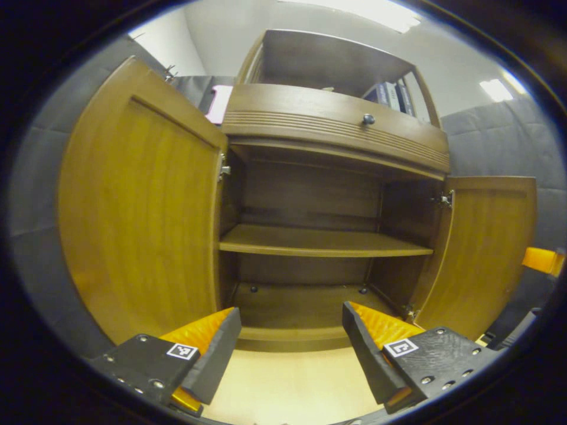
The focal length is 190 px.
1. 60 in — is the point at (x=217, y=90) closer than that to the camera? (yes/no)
Yes.
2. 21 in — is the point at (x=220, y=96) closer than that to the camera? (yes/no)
No.
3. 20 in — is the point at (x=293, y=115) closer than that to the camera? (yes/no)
Yes.
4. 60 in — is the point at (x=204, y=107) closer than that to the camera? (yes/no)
Yes.
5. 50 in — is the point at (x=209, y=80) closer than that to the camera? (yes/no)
Yes.
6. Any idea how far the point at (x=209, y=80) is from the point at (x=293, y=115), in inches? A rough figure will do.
35
